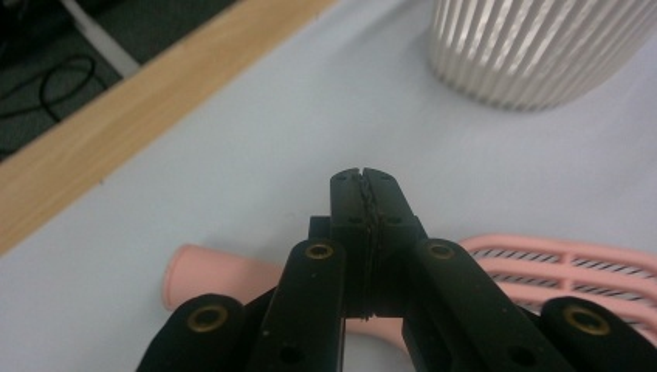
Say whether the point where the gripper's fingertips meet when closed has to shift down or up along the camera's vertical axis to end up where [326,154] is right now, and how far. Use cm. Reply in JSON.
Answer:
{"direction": "up", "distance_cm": 2.7}

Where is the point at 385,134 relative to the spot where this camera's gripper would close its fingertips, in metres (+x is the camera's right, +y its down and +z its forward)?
(0.026, -0.040, 0.098)

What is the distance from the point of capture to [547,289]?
12.3 cm

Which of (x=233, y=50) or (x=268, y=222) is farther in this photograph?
(x=233, y=50)

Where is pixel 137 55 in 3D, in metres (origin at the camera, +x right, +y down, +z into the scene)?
(-0.721, -0.495, 1.256)

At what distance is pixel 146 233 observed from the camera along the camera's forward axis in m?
0.195

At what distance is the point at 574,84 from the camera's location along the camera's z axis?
189 millimetres

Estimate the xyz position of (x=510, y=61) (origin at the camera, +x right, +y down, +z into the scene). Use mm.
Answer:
(98, -68, 181)

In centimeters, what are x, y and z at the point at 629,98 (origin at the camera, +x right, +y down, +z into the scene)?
(18.6, -5.4, 20.6)

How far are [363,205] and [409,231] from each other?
14 millimetres

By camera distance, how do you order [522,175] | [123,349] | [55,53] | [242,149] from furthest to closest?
[55,53]
[242,149]
[522,175]
[123,349]

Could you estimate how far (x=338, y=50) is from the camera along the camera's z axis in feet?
0.820

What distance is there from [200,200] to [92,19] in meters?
1.618

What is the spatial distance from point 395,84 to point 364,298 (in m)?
0.183

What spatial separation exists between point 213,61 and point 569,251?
0.915ft

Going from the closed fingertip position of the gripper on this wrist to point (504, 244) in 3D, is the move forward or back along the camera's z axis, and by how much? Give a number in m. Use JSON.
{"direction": "forward", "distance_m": 0.022}

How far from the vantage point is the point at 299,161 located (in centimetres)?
20.8

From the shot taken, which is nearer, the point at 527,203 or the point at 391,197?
the point at 391,197

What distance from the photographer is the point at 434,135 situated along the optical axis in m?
0.208

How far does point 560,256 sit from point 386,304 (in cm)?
8.8

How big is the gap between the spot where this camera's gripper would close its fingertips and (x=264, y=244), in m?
0.088

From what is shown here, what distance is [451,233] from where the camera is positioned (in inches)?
7.01

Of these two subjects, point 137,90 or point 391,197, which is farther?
point 137,90

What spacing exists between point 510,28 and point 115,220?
243 mm

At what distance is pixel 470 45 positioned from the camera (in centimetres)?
18.6

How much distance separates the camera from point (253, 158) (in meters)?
0.212

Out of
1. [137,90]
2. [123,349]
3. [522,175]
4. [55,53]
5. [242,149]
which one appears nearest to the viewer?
[123,349]
